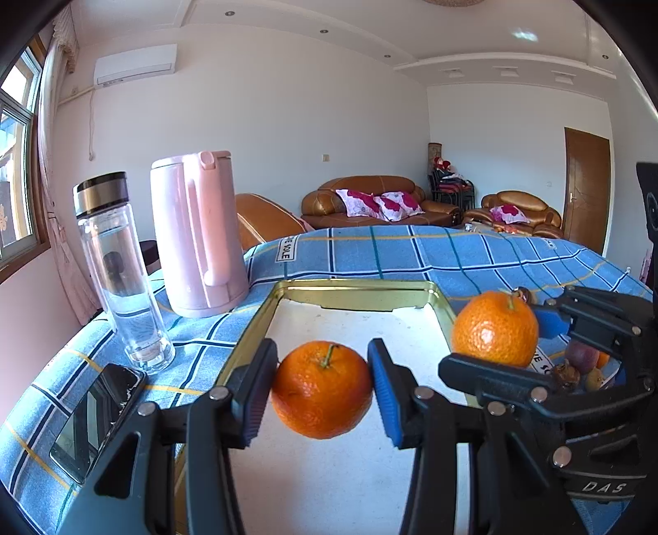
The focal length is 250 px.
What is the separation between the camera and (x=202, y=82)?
1.635 m

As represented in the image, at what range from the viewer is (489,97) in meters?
2.643

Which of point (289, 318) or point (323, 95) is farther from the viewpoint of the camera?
point (323, 95)

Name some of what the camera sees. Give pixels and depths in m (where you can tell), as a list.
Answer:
- gold-rimmed metal tray (353, 285): 0.306 m
- clear bottle (119, 271)
- blue checked cloth (472, 255): 0.413 m
- pink kettle (197, 234)
- phone (95, 419)
- orange mandarin (322, 390): 0.093 m

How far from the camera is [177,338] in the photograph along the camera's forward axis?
289 mm

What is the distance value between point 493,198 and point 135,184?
4.537m

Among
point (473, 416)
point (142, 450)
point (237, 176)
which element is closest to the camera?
point (142, 450)

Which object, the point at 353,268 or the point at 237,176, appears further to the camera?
the point at 237,176

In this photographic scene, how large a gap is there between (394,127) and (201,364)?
4117 mm

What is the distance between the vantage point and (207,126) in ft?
6.121

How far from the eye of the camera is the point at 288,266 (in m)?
0.419

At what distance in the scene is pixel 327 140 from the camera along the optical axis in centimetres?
270.2

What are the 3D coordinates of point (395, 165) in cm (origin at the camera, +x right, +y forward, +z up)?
(114.2, 348.6, 179.2)

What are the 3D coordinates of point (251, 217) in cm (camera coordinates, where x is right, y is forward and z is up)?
(-36.2, 124.6, 33.1)

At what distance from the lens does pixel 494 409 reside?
0.201ft

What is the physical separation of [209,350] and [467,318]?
263mm

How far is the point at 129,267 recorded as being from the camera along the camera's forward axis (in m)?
0.198
